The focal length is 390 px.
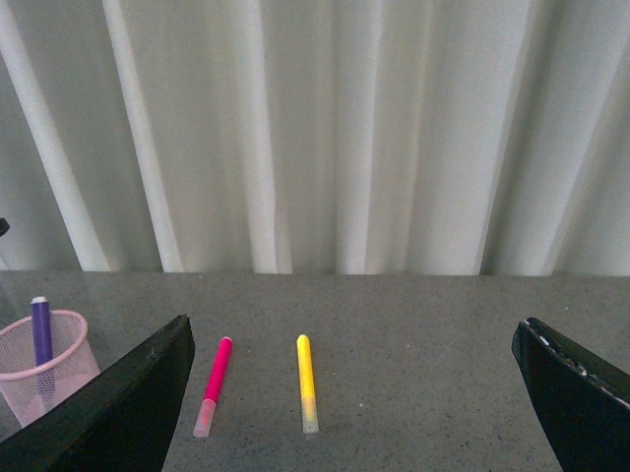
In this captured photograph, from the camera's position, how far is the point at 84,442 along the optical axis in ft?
0.202

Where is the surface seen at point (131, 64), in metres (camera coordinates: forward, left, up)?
(0.477, 0.226, 0.217)

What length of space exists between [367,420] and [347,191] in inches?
12.53

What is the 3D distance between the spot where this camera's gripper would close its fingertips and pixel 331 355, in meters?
0.404

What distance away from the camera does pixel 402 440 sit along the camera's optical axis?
15.17 inches

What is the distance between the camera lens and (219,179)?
0.617 m

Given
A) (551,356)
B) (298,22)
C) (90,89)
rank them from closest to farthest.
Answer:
(551,356), (298,22), (90,89)

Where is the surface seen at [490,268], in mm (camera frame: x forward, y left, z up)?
(677, -304, -49)

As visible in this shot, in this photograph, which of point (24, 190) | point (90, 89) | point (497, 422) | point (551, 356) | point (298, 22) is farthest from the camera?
point (24, 190)

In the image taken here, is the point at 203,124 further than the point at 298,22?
Yes

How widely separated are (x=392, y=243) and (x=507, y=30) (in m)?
0.332

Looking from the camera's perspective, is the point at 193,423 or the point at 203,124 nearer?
the point at 193,423

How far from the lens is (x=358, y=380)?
0.451m

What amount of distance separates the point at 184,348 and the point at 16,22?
1.887ft

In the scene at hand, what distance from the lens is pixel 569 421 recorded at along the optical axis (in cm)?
8.0

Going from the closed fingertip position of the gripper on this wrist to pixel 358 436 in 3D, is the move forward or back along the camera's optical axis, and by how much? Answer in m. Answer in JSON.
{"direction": "forward", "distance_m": 0.288}

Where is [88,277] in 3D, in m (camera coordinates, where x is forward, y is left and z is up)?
(0.643, 0.376, -0.061)

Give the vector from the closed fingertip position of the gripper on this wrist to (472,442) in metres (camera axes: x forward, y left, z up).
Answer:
(0.281, -0.147, -0.176)

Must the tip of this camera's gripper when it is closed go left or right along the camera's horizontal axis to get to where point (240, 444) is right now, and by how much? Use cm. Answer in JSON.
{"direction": "left", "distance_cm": 8.1}

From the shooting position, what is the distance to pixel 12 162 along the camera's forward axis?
59.2 cm

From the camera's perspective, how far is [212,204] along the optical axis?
2.073 ft

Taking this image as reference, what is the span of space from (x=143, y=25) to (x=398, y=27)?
30.6cm

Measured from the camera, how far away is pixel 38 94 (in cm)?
50.8

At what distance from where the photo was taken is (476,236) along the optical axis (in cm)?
60.3

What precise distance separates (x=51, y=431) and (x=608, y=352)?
1.966 feet

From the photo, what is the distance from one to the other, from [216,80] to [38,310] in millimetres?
357
